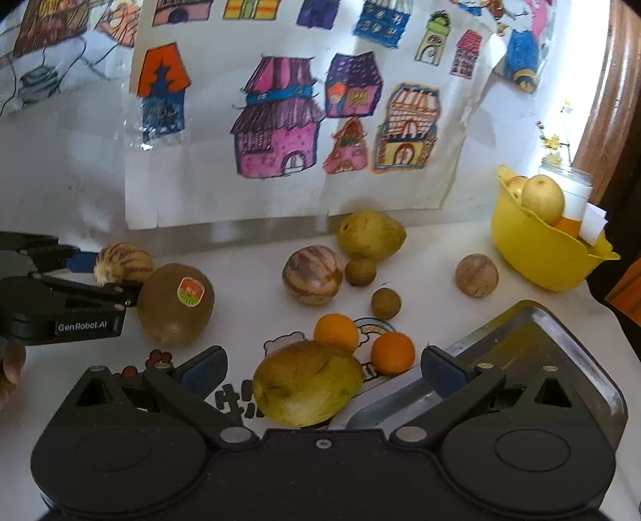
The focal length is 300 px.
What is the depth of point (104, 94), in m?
0.153
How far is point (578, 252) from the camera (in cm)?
24.8
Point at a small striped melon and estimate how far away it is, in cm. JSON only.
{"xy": [121, 261], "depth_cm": 19.4}
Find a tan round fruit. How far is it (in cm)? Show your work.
Location: (312, 272)
Edge pixels: (297, 250), (330, 300)
Span in the image = √((330 - 297)² + (300 - 250)²) = 60 px
Actual span ≈ 4.8 cm
Distance = focal length · actual span / span in the image = 300 · 4.8 / 60 = 24.0 cm
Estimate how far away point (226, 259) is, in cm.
28.3
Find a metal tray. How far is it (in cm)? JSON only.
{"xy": [526, 339], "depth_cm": 26.3}
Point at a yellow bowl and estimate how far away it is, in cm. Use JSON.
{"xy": [557, 261], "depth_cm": 27.9}
